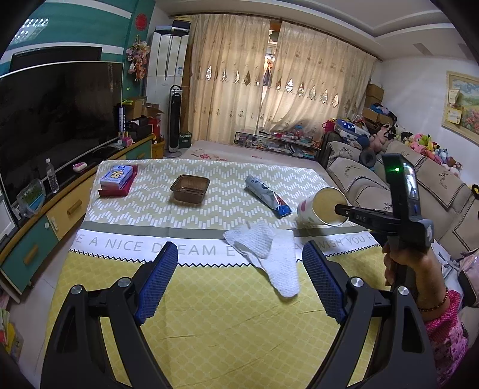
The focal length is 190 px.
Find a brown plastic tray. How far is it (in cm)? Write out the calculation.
Position in the image: (190, 188)
Edges: (171, 185), (206, 192)
Span in the image = √((206 - 171)² + (192 - 185)²) = 36 px
Real span ≈ 7.2 cm
Depth = focal length × real span / span in the image = 190 × 7.2 / 36 = 38.0 cm
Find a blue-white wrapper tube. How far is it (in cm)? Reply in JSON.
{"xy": [266, 194], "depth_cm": 38.5}
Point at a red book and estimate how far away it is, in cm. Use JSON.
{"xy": [124, 189], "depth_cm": 33.1}
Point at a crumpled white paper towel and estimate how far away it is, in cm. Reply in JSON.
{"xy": [269, 254], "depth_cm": 26.5}
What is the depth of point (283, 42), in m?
1.976
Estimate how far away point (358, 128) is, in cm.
198.7
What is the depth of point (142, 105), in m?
1.701
